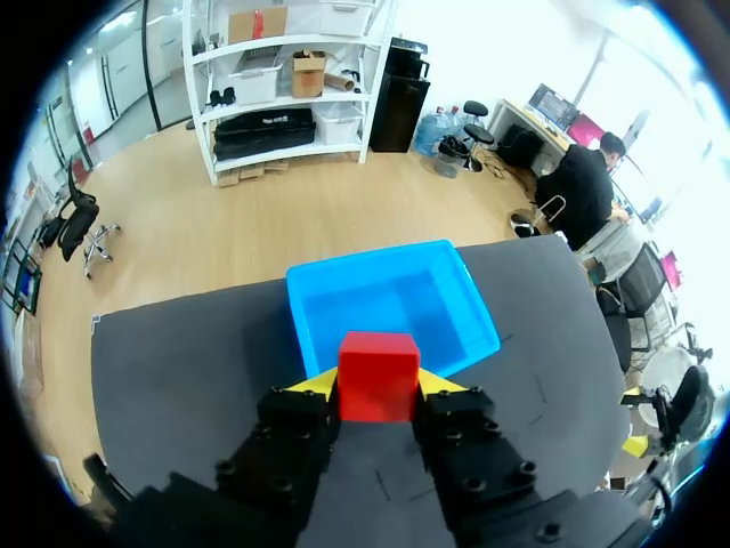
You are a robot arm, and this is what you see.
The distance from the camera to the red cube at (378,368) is 0.095 m.
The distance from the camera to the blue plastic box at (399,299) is 0.345 m.
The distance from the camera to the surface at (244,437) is 0.216 m.
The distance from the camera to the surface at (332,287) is 0.313 m.
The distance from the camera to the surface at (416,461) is 0.240 m.
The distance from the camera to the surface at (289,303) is 0.318 m.
